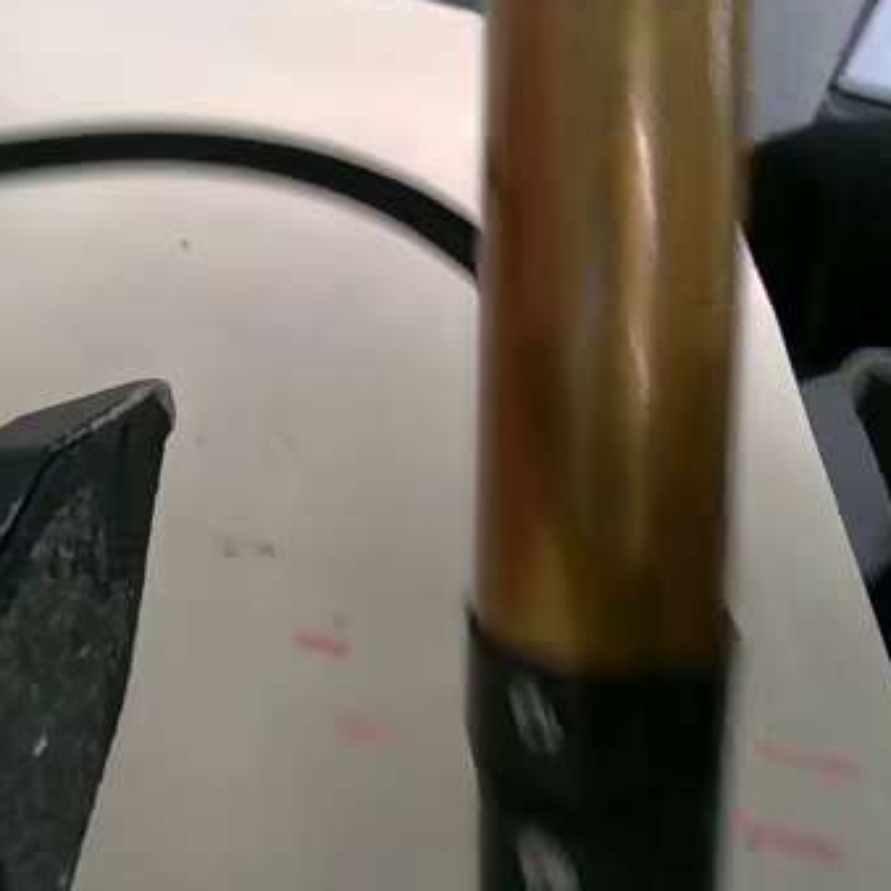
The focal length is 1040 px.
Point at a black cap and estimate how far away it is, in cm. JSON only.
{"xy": [600, 763], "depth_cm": 8.2}
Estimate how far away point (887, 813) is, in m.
0.198
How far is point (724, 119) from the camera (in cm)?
8.2
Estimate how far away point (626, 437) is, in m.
0.081
